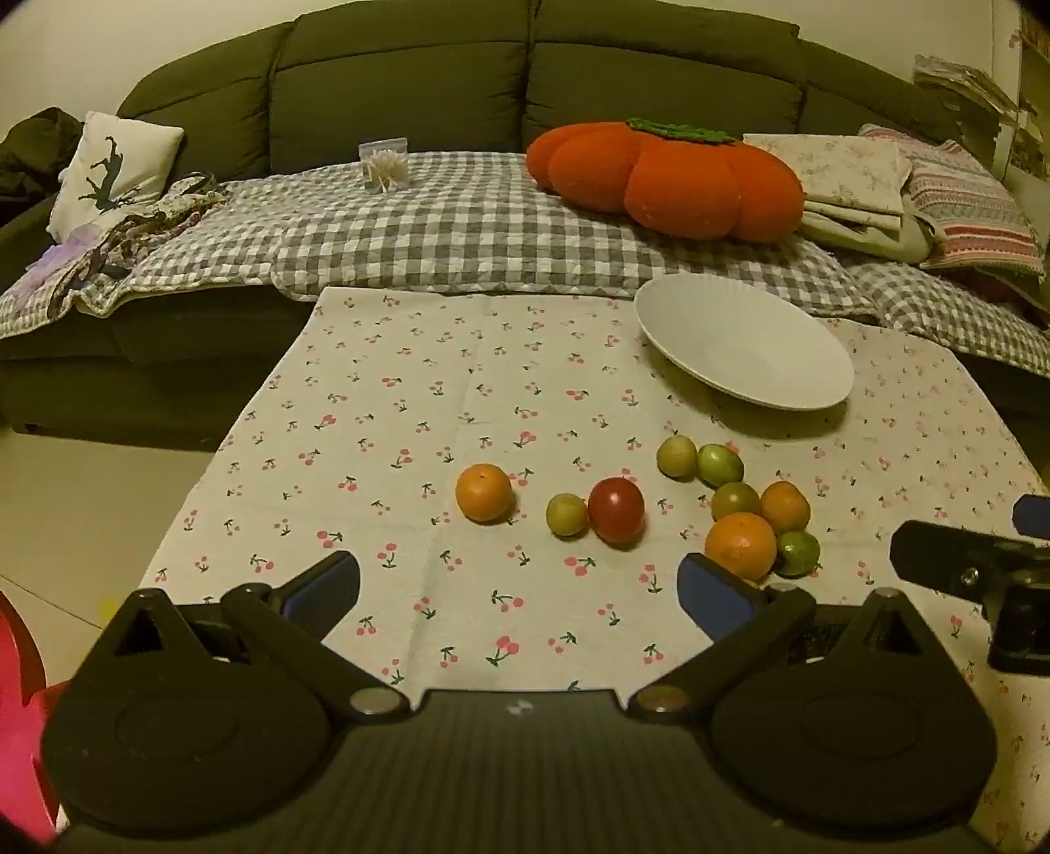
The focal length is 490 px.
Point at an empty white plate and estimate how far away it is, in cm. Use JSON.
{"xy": [745, 342], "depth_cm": 43.4}
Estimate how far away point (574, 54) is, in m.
0.762
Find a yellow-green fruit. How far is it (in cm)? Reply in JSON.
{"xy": [566, 514], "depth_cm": 27.5}
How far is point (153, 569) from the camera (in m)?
0.249
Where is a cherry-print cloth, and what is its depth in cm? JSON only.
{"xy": [460, 368], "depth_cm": 40.5}
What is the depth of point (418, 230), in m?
0.492
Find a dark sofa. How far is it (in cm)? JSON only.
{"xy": [407, 73], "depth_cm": 77.6}
